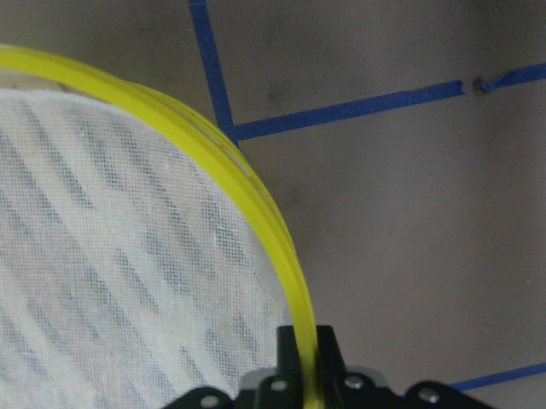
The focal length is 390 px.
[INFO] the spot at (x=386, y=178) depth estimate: 26.8cm
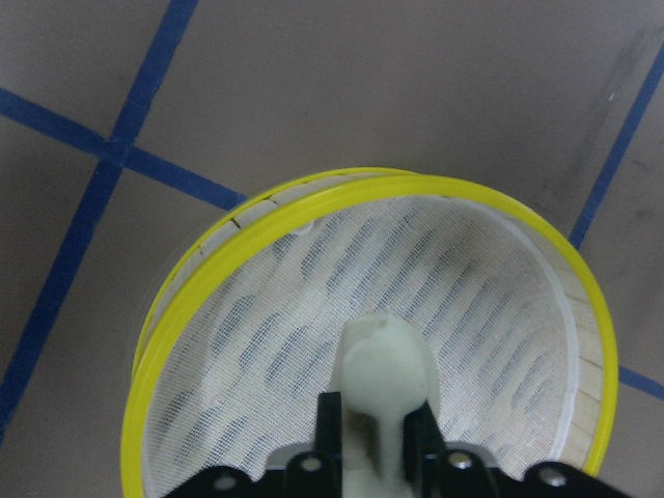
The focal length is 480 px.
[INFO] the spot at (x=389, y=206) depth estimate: 21.5cm
